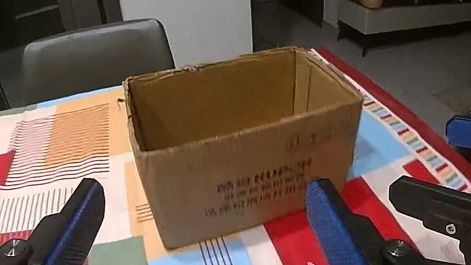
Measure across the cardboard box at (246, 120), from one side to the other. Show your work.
Real span ≈ 20.1 cm
Edges: (234, 58), (266, 220)
Span in pixels = √((266 − 234)² + (220 − 58)²) = 165 px
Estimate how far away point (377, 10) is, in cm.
209.9
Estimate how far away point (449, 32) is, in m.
2.57
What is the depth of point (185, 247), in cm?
34.9
